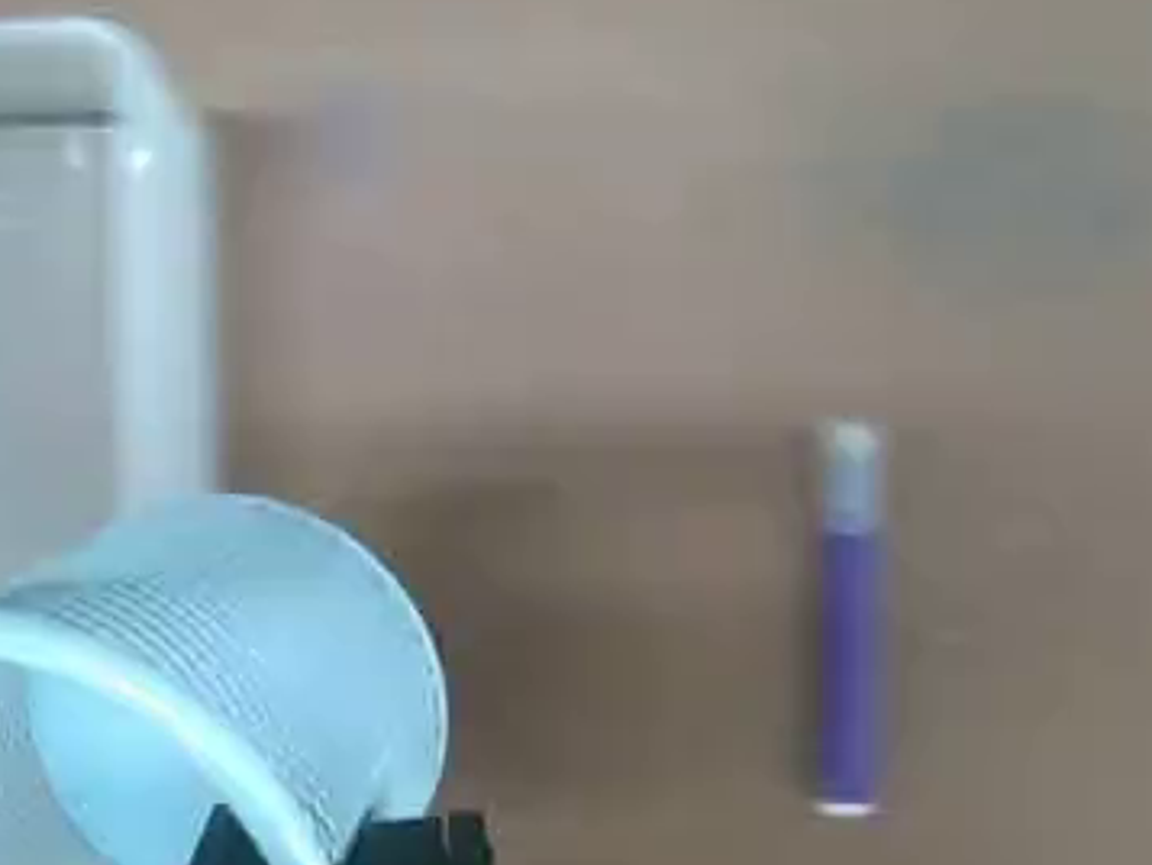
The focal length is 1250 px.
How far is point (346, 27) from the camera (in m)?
0.389
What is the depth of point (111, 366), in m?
0.411
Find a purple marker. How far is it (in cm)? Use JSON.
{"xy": [850, 443], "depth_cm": 40.0}
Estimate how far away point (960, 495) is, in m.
0.404
